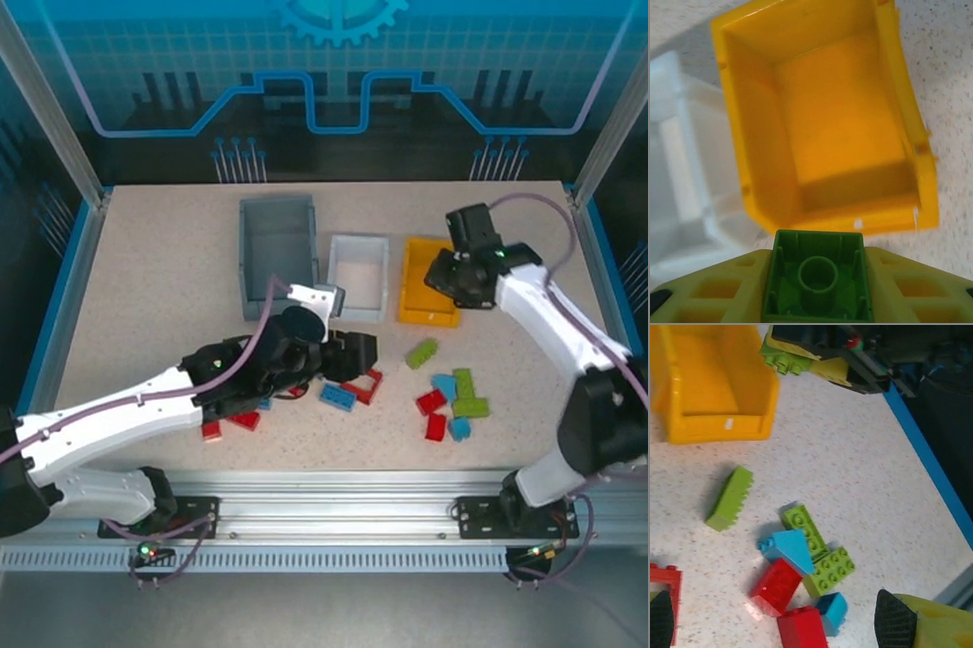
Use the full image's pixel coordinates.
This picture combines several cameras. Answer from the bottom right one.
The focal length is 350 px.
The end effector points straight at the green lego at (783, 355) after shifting 6 millimetres right and 39 millimetres up.
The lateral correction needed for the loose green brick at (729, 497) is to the left.
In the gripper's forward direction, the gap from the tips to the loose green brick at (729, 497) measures 230 millimetres.
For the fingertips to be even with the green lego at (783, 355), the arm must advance 221 millimetres.
